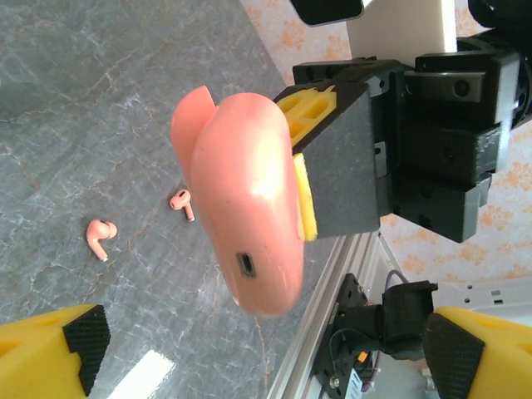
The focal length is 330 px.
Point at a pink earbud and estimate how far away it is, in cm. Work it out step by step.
Location: (100, 230)
Opposite edges: (94, 251), (105, 222)
Size in pixels = √((105 - 94)² + (251 - 222)²) = 31 px
Real size ≈ 2.4 cm
Distance = focal length × real size / size in pixels = 330 × 2.4 / 31 = 25.5 cm
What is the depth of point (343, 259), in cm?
57.5
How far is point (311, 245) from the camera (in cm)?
50.6
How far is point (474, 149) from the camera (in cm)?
11.1
